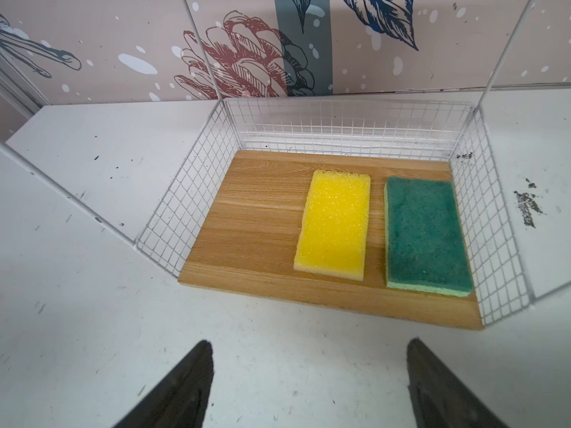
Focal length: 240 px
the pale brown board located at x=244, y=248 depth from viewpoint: 267 millimetres.
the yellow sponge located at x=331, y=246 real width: 67 millimetres.
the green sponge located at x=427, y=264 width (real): 72 millimetres.
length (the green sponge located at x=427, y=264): 116 millimetres.
